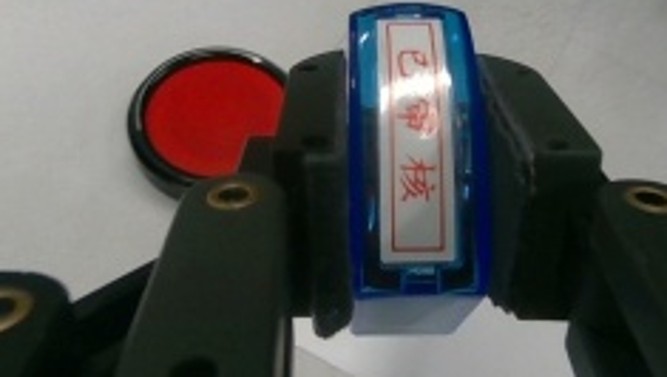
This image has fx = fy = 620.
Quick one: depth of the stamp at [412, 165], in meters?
0.10 m

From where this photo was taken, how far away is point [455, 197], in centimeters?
10 cm

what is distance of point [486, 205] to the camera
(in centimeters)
10 cm

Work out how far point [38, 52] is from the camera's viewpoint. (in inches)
10 in

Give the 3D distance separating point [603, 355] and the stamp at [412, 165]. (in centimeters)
4 cm

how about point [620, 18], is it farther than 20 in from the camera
no

